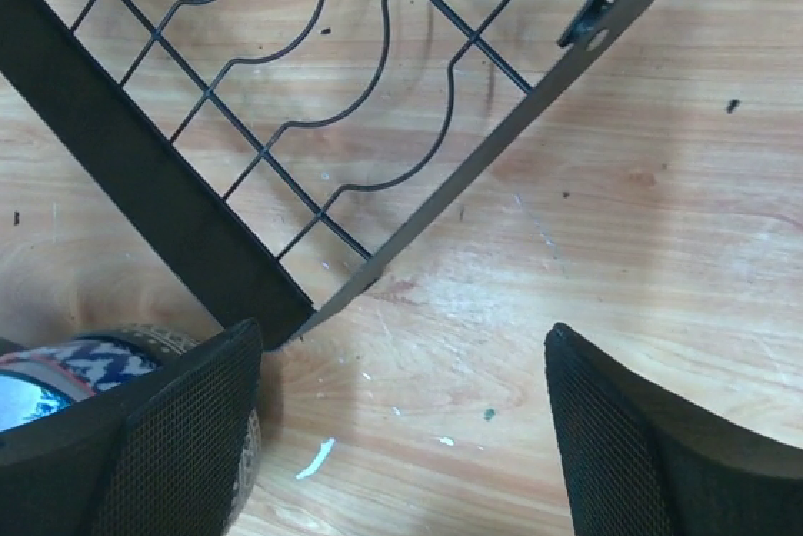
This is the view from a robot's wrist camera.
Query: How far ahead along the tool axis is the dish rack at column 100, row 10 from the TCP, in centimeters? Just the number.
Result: 20.3
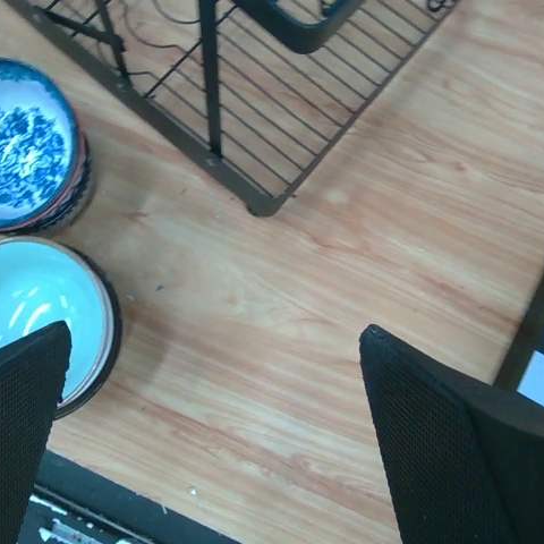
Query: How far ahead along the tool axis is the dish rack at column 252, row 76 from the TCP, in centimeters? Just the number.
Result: 34.8
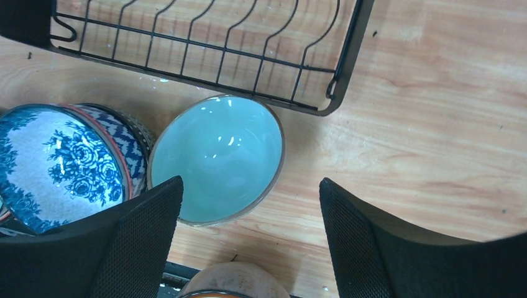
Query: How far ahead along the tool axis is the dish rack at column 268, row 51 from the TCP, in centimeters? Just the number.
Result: 15.6
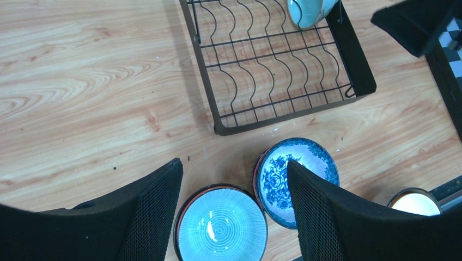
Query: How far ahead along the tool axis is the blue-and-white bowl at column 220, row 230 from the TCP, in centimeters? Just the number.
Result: 1.9
